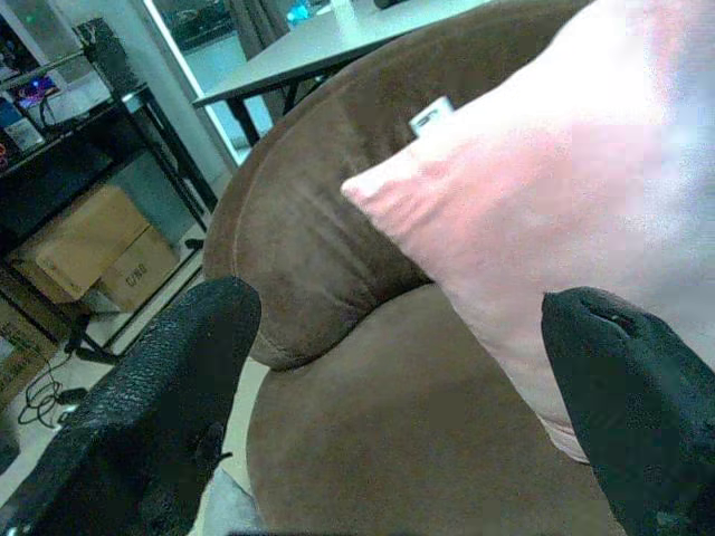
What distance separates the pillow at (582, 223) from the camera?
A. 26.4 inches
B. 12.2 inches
B
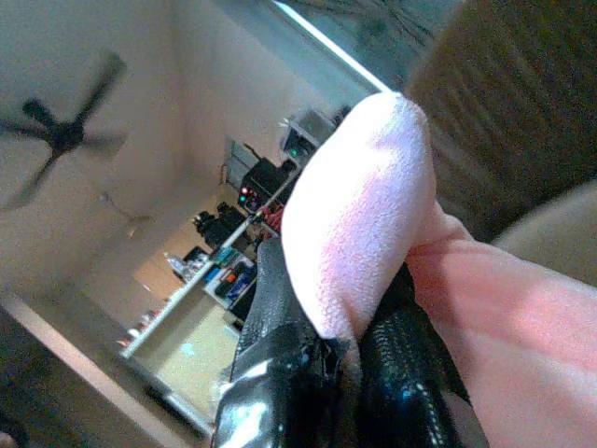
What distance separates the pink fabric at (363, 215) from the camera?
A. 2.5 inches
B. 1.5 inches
A
